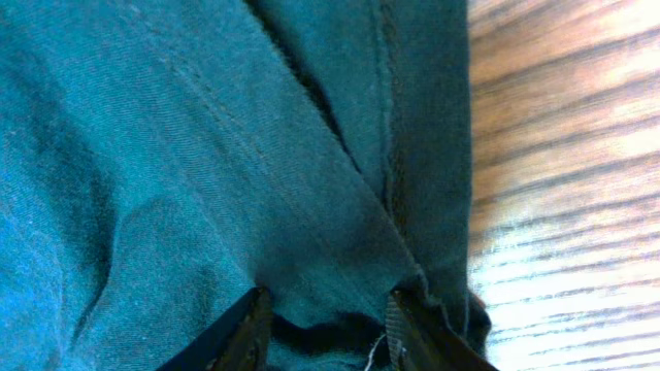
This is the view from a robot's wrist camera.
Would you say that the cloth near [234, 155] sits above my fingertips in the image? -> yes
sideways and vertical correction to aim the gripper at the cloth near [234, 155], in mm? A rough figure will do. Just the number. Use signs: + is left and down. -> [+24, -42]
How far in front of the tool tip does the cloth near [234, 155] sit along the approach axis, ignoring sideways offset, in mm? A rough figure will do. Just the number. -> 11
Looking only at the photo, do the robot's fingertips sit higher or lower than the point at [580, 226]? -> lower
